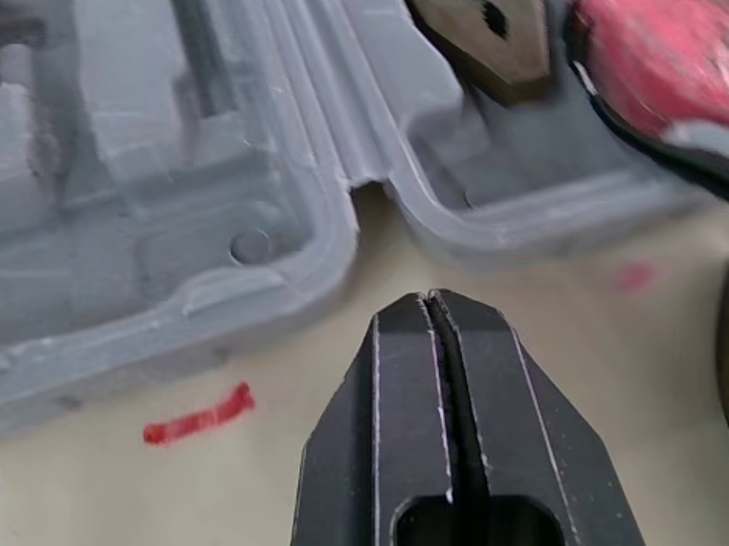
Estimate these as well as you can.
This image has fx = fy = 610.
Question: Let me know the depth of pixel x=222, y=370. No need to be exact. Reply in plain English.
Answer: Its depth is about 0.11m.

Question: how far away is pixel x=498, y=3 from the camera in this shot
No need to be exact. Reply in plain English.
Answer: The camera is 0.12m from pixel x=498, y=3.

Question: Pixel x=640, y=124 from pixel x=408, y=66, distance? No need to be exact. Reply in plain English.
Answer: They're about 0.05m apart.

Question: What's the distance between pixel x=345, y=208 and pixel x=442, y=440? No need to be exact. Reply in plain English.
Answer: It's about 0.05m.

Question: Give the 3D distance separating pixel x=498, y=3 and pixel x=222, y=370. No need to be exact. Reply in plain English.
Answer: About 0.09m, straight-line.

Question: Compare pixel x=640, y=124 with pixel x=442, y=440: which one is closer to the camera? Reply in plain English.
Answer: Pixel x=442, y=440 is closest.

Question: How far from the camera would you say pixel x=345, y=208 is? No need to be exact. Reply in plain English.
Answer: The camera is 0.10m from pixel x=345, y=208.

